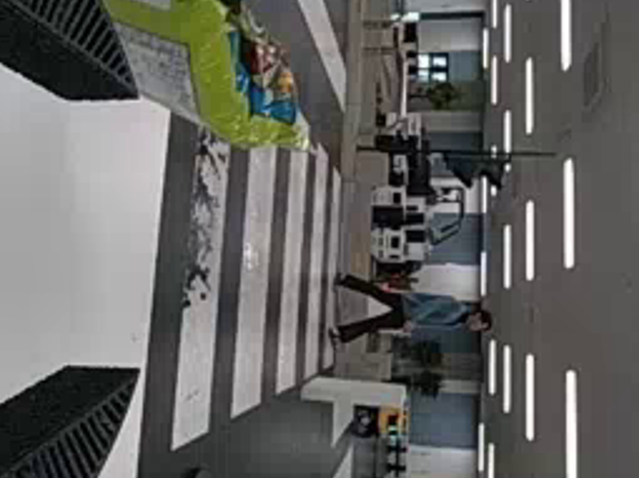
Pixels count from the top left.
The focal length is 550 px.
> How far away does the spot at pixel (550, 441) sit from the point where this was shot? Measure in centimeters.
about 679cm
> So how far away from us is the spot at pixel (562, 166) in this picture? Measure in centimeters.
about 659cm
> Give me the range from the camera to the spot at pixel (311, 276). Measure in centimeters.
about 516cm
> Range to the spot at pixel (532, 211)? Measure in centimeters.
about 826cm
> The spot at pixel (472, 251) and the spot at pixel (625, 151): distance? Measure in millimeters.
about 9168mm
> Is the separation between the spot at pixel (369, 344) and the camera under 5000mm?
no
